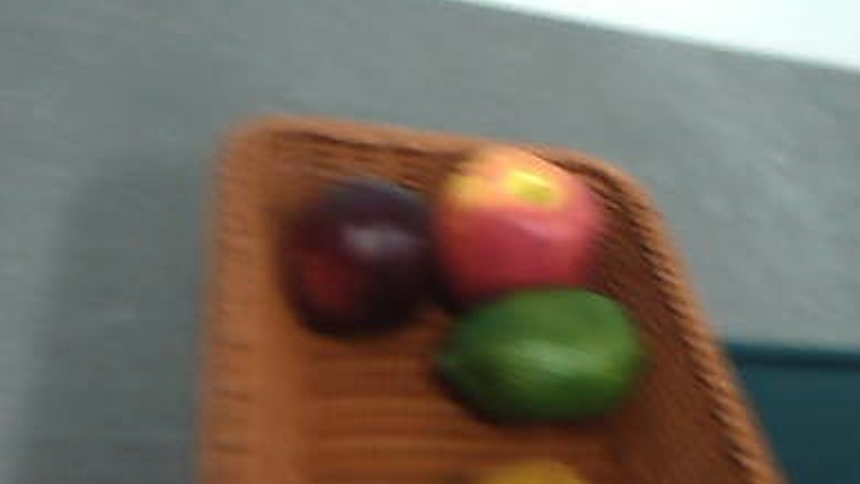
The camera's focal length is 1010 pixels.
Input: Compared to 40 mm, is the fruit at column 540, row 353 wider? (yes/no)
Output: Yes
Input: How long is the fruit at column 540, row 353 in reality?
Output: Approx. 82 mm
